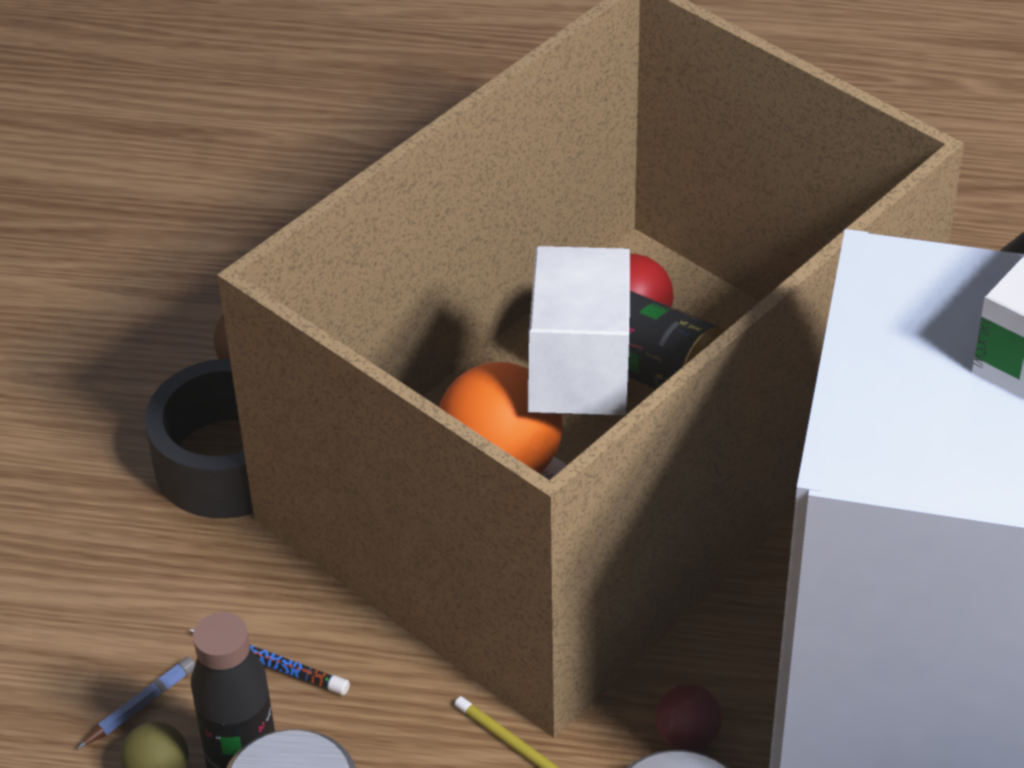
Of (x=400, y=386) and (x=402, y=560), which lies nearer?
(x=400, y=386)

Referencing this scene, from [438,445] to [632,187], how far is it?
434 millimetres

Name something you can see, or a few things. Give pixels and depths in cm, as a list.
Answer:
- bottle [228,688]: 132.8 cm
- block [579,331]: 136.6 cm

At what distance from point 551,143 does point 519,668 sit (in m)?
0.374

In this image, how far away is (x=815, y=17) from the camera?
190.7cm

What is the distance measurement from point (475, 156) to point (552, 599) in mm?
331

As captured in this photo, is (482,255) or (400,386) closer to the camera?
(400,386)

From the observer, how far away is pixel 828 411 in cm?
119.3

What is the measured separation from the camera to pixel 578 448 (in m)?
1.589

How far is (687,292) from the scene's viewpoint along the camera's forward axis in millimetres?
1689

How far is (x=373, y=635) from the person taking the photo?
148.8 centimetres

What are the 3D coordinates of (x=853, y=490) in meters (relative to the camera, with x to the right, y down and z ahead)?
(0.165, 0.051, 1.157)

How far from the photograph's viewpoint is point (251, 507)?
5.100 ft

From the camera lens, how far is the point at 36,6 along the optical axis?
6.357ft

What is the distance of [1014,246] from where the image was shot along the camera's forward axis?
1508mm

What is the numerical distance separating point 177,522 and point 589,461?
374 mm

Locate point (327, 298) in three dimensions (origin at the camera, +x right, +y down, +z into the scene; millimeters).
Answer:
(-114, -53, 1480)
